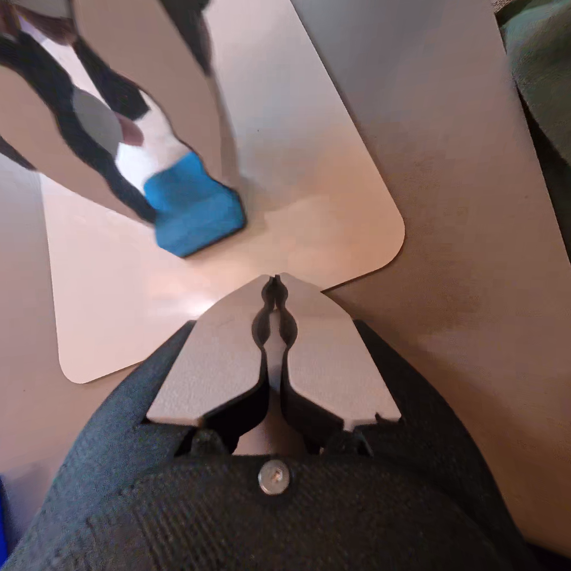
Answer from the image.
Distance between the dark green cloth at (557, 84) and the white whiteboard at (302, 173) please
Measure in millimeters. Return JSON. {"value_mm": 117}
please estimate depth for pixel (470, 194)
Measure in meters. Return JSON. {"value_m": 0.137}
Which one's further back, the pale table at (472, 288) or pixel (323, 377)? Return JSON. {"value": "pale table at (472, 288)"}
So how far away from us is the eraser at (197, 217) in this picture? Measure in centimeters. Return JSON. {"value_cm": 14.5}
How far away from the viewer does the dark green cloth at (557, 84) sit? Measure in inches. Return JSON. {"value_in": 4.9}
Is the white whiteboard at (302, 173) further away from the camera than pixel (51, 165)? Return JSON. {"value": true}
